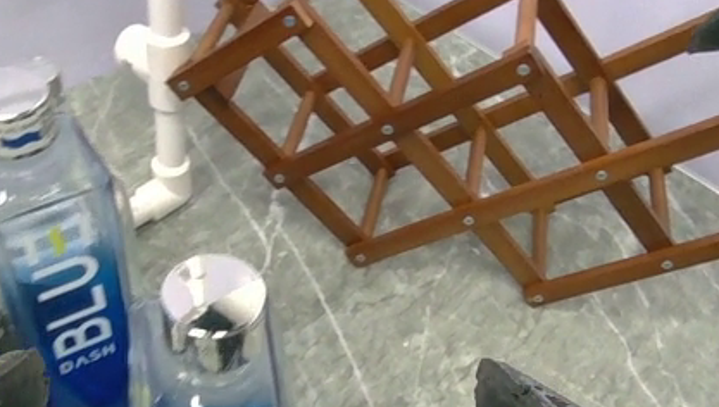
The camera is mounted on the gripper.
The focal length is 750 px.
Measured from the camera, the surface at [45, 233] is 0.308m away.
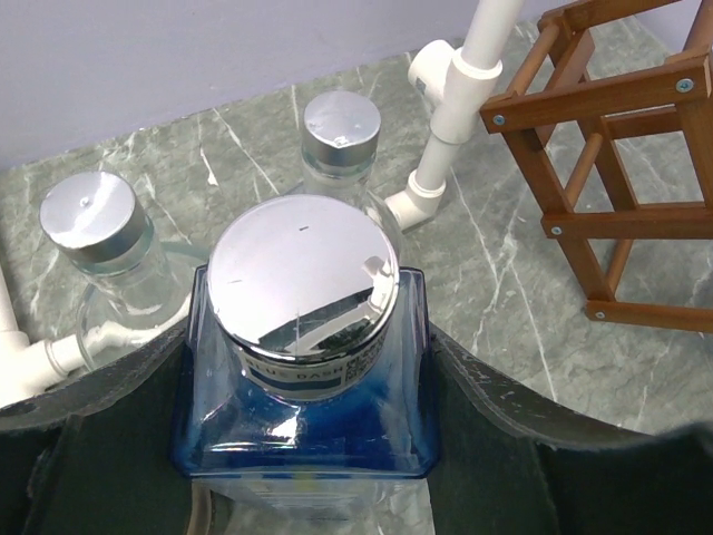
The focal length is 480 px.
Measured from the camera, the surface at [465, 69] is 0.315m away.
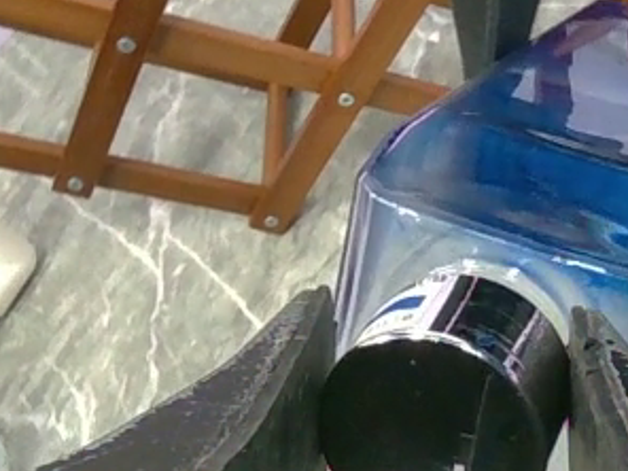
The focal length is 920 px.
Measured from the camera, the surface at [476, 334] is 0.123m away.
